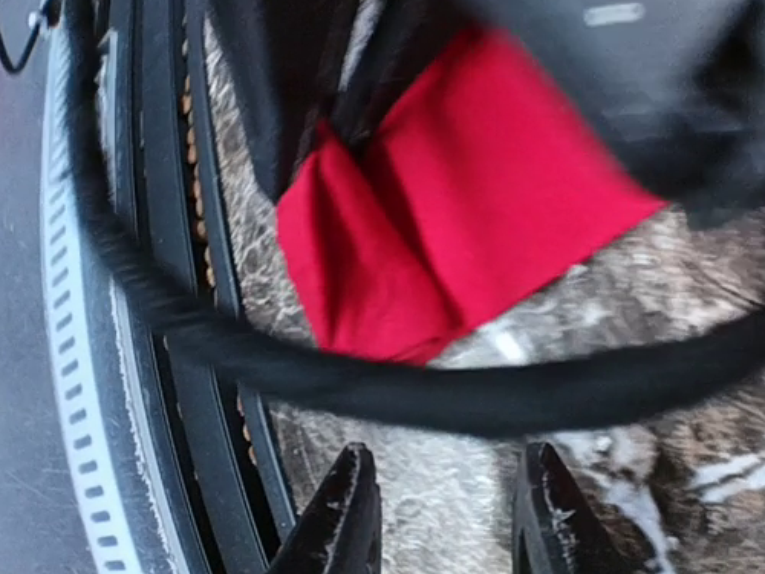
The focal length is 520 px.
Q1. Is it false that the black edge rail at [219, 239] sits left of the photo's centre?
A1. No

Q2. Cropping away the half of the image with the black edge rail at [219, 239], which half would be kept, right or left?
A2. Right

